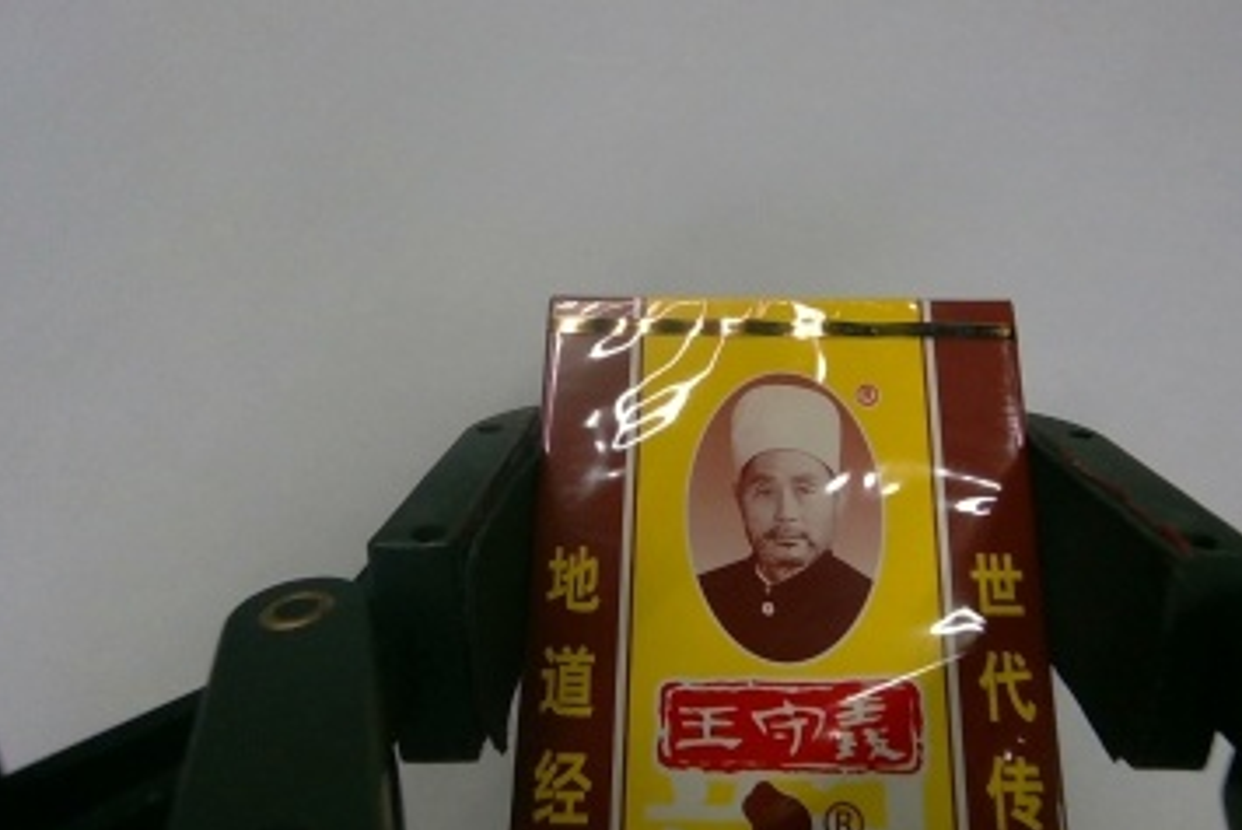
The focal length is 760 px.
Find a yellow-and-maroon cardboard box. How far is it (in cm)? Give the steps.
Location: (788, 670)
Opposite edges: (537, 569), (1037, 569)
Apparent size = 1037 - 537 = 500 px
Physical size ~ 5.4 cm
Depth = focal length * physical size / apparent size = 760 * 5.4 / 500 = 8.2 cm
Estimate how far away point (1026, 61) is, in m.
0.167
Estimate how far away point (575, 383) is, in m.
0.088
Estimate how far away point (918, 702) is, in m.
0.077
